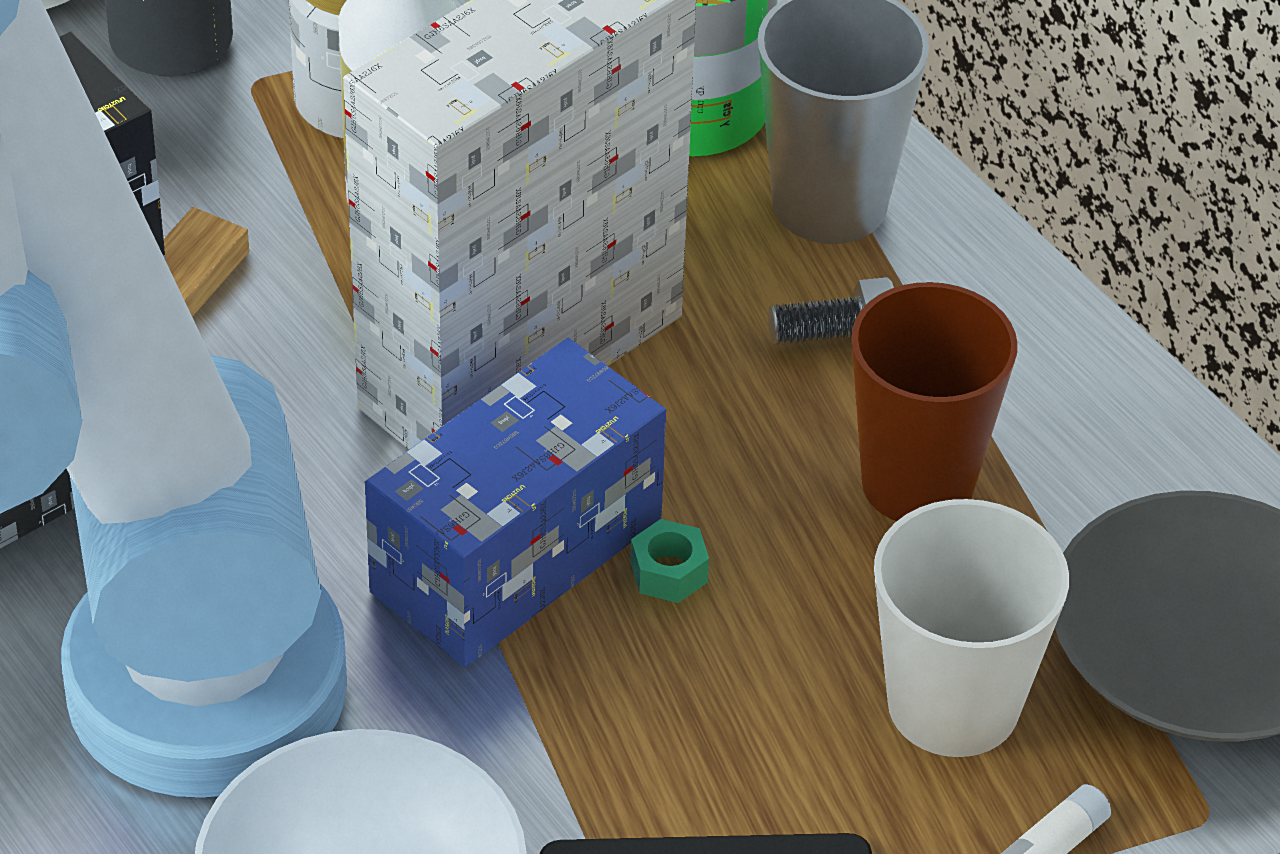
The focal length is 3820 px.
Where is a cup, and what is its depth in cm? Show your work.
Position in the image: (836, 135)
Endpoints: (765, 122), (909, 122)
Size in pixels = 909 - 765 = 144 px
True size ≈ 7.0 cm
Depth = focal length · true size / size in pixels = 3820 · 7.0 / 144 = 185.7 cm
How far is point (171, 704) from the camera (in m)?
1.644
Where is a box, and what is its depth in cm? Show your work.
Position in the image: (515, 501)
Endpoints: (380, 600), (650, 397)
Size in pixels = √((650 - 380)² + (600 - 397)²) = 338 px
True size ≈ 15.3 cm
Depth = focal length · true size / size in pixels = 3820 · 15.3 / 338 = 172.9 cm
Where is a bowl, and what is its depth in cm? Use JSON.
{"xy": [1180, 613], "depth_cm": 173.2}
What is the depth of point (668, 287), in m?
1.832
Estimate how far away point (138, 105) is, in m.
1.631
